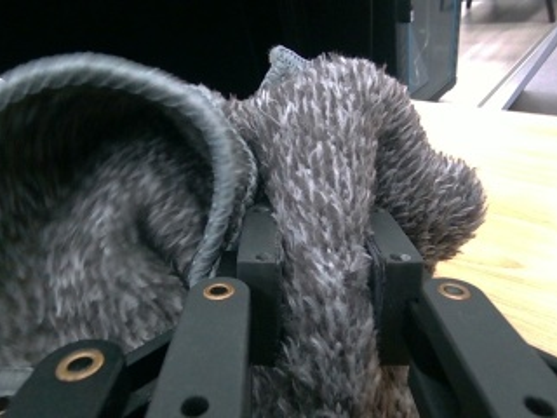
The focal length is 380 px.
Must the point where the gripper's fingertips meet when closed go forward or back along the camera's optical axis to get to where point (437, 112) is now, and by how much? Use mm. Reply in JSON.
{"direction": "forward", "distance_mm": 370}

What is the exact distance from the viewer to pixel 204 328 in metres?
0.061

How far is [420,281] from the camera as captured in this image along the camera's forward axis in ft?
0.251

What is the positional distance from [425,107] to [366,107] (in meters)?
0.452

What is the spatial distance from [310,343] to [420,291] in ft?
0.079

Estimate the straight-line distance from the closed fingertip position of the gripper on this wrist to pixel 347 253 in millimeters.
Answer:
33

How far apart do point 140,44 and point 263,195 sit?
1162 millimetres

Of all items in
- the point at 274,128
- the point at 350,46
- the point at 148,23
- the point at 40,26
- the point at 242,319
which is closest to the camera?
the point at 242,319

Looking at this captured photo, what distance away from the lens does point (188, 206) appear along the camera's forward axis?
104 mm

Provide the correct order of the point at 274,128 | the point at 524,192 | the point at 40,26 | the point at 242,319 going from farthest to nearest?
the point at 40,26, the point at 524,192, the point at 274,128, the point at 242,319

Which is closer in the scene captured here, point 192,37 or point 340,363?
point 340,363

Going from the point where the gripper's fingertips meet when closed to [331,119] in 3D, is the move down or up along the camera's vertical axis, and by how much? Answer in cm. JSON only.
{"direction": "up", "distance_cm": 3.0}

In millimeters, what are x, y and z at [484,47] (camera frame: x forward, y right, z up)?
(2313, 1277, 997)

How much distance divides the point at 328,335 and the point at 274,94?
0.200ft

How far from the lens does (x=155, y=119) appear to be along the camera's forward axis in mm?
110

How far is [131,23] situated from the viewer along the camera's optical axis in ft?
3.445

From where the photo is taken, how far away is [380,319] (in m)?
0.079

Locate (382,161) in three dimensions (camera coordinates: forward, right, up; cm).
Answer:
(10.3, 2.8, 1.3)

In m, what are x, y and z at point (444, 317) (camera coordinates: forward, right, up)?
(0.064, 0.029, -0.019)

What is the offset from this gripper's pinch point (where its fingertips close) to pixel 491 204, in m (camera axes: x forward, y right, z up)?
(0.214, 0.176, 0.012)

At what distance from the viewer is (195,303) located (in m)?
0.067

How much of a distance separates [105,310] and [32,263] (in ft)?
0.079

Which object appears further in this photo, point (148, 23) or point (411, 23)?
point (411, 23)

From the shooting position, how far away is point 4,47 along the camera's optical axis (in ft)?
2.851

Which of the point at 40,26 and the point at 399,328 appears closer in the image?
the point at 399,328

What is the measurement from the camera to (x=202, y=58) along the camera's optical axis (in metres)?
1.247

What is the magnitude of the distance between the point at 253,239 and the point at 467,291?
0.044 meters
